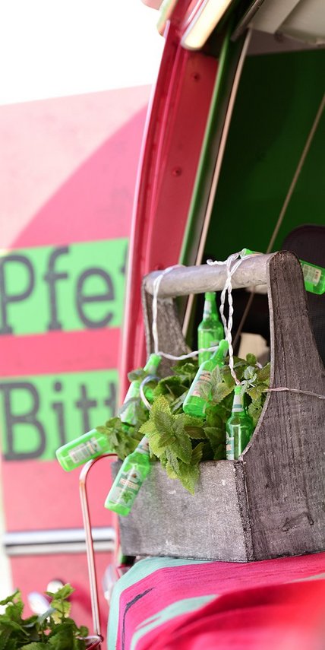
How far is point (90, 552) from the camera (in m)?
2.29
